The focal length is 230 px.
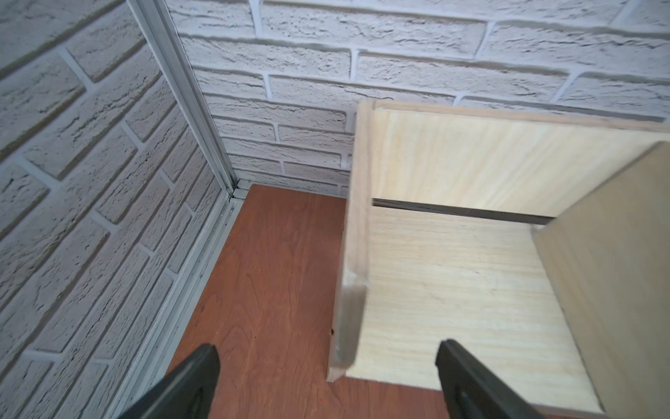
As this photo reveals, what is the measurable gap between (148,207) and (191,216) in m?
0.117

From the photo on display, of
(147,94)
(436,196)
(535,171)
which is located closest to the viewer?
(535,171)

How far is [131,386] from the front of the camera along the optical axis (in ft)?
1.344

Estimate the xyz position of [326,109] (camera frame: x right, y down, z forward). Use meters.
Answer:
(-0.008, -0.177, 0.429)

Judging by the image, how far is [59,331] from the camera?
0.303 meters

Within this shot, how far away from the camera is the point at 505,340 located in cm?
18.7

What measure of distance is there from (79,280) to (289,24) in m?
0.441

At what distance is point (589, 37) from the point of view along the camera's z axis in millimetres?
287

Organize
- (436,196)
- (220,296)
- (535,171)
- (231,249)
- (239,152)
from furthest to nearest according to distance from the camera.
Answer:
(239,152) → (231,249) → (220,296) → (436,196) → (535,171)

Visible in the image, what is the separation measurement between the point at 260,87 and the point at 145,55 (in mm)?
170

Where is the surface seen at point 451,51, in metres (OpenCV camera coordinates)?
(0.167, -0.210, 0.325)

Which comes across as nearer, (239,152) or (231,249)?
(231,249)

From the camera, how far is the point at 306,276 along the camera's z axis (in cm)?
47.4

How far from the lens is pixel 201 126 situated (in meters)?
0.485

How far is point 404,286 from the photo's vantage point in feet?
0.681

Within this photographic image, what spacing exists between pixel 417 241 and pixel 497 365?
105 millimetres

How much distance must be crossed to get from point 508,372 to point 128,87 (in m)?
0.539

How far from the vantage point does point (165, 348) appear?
43.6 centimetres

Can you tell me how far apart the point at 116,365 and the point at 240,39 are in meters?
0.539

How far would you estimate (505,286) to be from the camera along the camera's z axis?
8.17 inches

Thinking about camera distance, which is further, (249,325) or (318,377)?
(249,325)

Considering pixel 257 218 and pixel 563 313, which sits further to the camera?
pixel 257 218

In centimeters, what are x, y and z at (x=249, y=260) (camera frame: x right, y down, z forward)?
(-17.0, 9.2, 48.9)
